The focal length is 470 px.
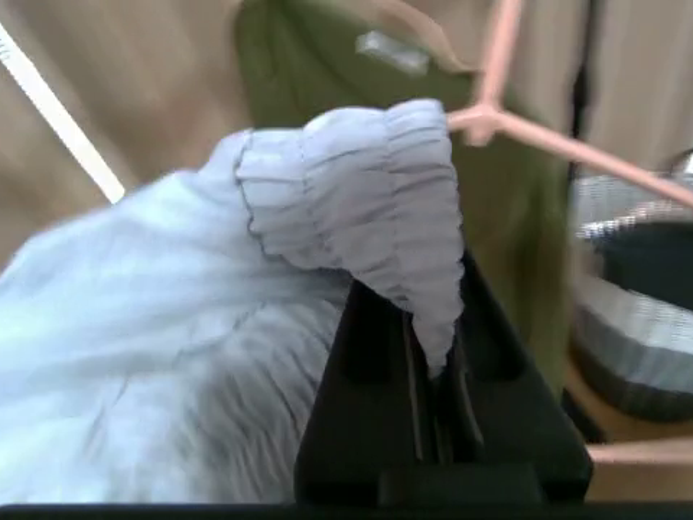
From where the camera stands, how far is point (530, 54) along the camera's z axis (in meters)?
0.849

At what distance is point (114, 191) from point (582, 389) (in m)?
1.015

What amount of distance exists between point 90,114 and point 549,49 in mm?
792

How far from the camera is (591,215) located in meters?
0.991

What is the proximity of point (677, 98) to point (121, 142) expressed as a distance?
118.4 centimetres

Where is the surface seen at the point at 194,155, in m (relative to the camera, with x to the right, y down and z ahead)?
(-0.251, -0.174, 0.794)

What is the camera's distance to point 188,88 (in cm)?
71.6

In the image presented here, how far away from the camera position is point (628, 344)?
2.739 ft

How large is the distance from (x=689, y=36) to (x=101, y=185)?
120.1cm

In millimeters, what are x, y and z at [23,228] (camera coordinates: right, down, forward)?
(-508, -49, 767)

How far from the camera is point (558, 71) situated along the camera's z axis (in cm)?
89.5

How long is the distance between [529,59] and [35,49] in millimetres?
785

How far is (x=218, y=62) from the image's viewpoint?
70.5 centimetres

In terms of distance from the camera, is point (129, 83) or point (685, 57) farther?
point (685, 57)

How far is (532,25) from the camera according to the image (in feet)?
2.667

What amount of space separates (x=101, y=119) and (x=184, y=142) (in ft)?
0.391

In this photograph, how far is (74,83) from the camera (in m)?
0.659

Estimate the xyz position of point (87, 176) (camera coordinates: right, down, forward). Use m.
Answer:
(-0.400, -0.129, 0.747)

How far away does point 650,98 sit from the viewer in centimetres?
103.1
